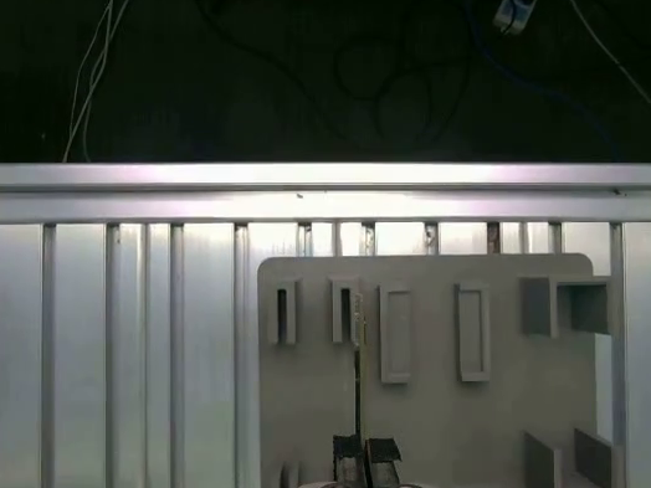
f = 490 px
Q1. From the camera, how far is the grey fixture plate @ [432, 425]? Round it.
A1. around 12 in

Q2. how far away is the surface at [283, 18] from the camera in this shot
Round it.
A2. around 47 in

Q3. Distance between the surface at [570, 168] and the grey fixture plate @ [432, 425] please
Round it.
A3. around 7 in

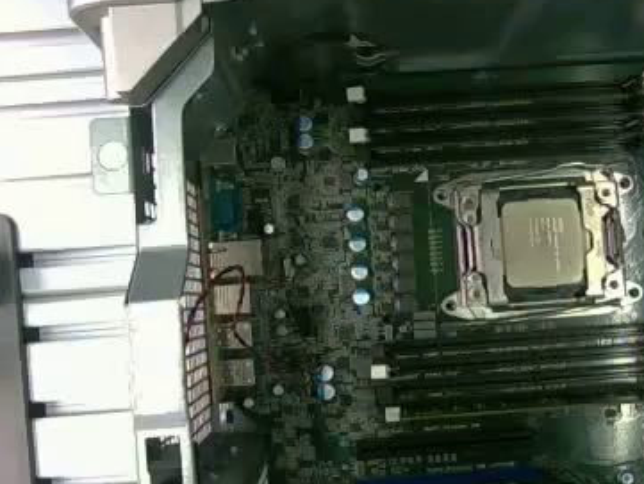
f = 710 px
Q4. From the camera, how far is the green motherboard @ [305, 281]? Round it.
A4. around 14 in

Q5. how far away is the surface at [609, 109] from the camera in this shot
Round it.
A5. around 14 in

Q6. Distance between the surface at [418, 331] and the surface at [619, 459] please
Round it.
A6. around 5 in

